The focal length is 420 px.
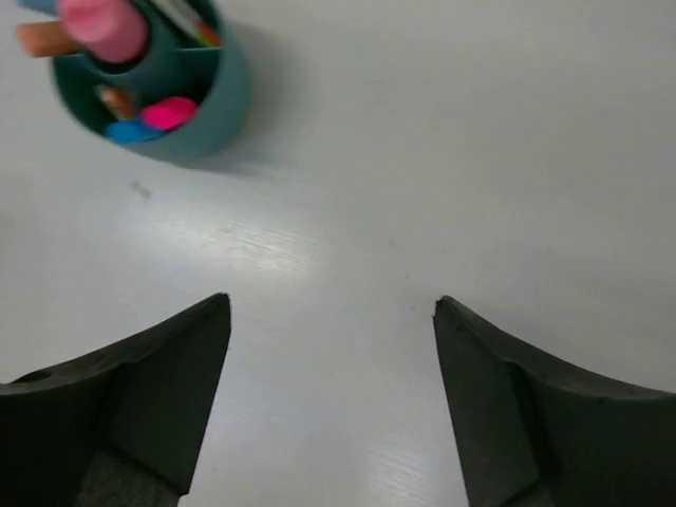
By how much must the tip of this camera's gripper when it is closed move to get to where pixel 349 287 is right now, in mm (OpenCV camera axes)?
(8, 17, 251)

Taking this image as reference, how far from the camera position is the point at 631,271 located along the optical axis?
379mm

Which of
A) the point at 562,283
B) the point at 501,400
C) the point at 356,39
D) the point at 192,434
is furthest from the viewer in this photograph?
the point at 356,39

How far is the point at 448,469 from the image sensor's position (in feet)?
1.264

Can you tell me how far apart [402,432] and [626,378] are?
0.211m

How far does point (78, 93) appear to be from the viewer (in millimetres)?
355

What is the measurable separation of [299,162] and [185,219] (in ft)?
0.423

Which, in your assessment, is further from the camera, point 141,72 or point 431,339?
point 431,339

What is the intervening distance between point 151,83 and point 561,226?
37.5 centimetres

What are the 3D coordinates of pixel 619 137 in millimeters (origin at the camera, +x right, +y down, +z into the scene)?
(255, -106, 385)

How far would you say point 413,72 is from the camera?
40.4 centimetres

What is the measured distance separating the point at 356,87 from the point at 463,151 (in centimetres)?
12.2

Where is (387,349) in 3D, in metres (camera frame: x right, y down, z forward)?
(0.038, 0.094, 0.395)

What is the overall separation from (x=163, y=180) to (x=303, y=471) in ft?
1.052

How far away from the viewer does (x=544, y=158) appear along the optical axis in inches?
15.34

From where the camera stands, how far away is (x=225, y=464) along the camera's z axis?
1.323 ft

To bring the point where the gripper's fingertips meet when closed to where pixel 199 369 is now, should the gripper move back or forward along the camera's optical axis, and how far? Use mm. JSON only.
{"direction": "back", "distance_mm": 28}

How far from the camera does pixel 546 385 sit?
0.070 m

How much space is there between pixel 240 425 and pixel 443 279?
243 millimetres

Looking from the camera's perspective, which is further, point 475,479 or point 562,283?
point 562,283

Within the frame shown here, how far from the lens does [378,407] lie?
0.393 m

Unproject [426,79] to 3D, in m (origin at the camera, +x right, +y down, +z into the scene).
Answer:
(0.077, -0.167, 0.402)

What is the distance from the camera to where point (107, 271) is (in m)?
0.422

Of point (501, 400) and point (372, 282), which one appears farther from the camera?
point (372, 282)

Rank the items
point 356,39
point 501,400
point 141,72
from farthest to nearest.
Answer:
point 356,39 → point 141,72 → point 501,400

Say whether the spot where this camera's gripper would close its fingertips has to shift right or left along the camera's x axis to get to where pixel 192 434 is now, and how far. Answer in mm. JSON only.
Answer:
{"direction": "left", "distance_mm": 38}

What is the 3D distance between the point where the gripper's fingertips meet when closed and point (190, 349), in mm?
52
